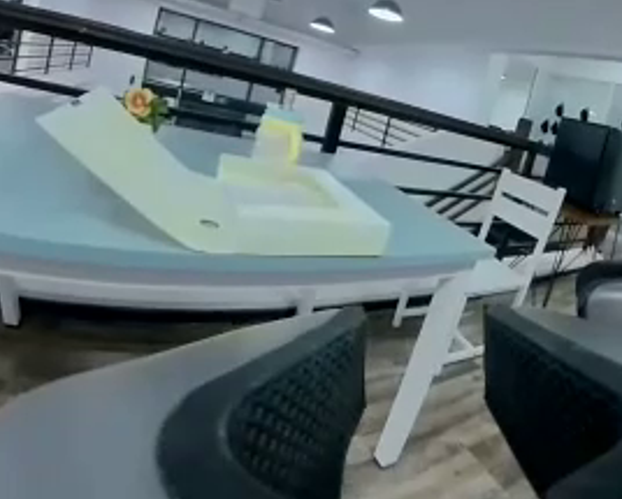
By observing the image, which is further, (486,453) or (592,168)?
(592,168)

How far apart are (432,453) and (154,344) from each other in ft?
3.29

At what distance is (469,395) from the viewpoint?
52.46 inches

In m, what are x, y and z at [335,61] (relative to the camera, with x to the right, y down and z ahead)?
(0.295, -3.348, 5.768)

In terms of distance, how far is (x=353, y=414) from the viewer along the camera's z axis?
12.3cm

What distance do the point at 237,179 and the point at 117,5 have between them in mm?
6969

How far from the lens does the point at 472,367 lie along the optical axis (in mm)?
1478

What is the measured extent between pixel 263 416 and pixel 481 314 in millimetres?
2075

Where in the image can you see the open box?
(230, 198)

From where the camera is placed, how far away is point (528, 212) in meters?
1.38

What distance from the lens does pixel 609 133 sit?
129.9 cm

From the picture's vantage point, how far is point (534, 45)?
3015 mm

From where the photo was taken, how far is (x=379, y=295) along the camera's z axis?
1825 mm

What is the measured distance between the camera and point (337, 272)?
579 millimetres

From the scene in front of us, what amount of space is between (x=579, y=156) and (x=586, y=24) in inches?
98.81

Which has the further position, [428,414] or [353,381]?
[428,414]

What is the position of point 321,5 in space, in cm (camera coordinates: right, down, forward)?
(-5.7, -425.9, 532.8)

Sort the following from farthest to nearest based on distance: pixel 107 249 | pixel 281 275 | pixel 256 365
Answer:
pixel 281 275, pixel 107 249, pixel 256 365
